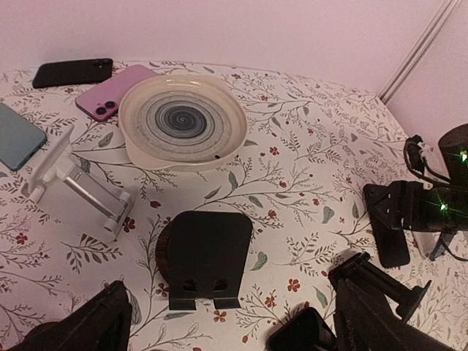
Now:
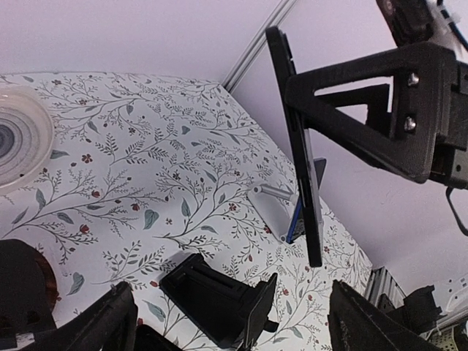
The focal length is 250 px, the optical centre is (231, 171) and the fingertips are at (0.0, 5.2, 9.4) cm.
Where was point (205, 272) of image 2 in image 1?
[371, 269]
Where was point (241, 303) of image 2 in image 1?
[400, 302]
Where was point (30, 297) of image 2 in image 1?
[230, 266]
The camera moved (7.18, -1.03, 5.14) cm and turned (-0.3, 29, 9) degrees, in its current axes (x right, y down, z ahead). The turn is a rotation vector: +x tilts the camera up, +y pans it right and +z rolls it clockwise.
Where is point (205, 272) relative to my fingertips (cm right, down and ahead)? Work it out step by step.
In image 1: (371, 269)
Lens distortion: too large to triangulate
Depth by eye: about 26.2 cm
Right of the camera: about -3.0 cm
Down from the camera: about 11.2 cm
Offset = (right, down, depth) - fingertips = (-3.0, 11.2, 26.2) - (0.0, 5.2, 9.4) = (-3.0, 6.0, 16.8) cm
If I closed now, would that point be between the fingertips? no
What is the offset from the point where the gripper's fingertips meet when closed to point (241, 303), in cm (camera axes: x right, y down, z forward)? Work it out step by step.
In image 1: (400, 302)
Lens distortion: too large to triangulate
Depth by eye: about 22.3 cm
Right of the camera: about 1.0 cm
Down from the camera: about 12.9 cm
Offset = (right, down, depth) - fingertips = (1.0, 12.9, 22.3) - (0.0, 5.2, 9.4) = (1.0, 7.7, 12.9) cm
If I closed now, would that point be between the fingertips? no
